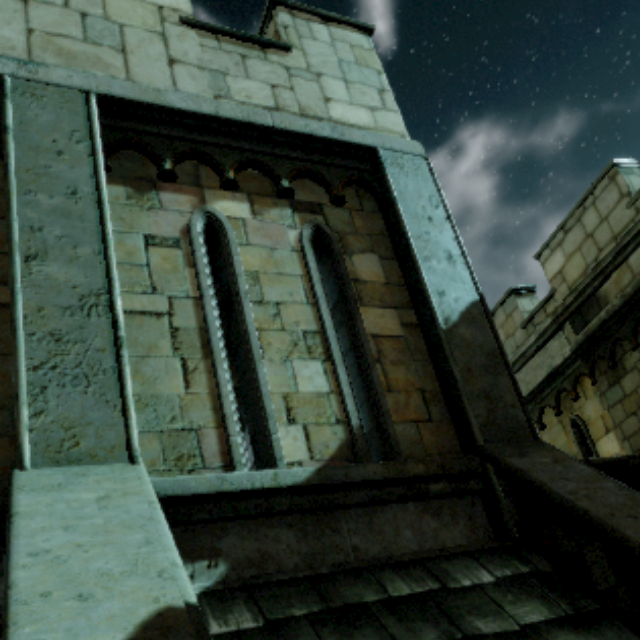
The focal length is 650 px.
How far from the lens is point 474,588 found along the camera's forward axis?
393 centimetres

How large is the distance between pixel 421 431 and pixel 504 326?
26.6 ft

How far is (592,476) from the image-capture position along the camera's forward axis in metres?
4.48

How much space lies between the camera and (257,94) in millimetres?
6891

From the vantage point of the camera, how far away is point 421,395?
17.9 feet

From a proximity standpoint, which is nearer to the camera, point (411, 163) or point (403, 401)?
point (403, 401)

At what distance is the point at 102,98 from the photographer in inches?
239

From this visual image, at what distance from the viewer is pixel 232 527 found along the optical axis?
13.8 feet

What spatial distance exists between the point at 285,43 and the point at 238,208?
232 cm

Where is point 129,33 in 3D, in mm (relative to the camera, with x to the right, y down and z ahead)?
(-1627, -2456, 6738)

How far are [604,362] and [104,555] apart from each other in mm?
9482

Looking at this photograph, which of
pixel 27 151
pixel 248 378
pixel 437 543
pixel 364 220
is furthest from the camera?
pixel 364 220

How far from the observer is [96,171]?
5.47 m

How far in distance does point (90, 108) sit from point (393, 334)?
298 cm

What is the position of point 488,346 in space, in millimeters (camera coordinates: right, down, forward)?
(1525, 245, 5737)

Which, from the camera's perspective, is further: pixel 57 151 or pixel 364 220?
pixel 364 220

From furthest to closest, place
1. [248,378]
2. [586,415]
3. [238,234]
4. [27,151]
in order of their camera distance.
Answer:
[586,415]
[238,234]
[27,151]
[248,378]

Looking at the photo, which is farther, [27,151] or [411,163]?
[411,163]

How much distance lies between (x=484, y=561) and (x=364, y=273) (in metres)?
2.91

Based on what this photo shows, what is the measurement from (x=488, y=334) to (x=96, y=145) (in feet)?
11.5

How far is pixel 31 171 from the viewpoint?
17.3 ft

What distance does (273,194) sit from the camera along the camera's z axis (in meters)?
6.41

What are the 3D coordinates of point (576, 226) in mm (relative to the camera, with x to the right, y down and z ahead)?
(4397, -1552, 11107)
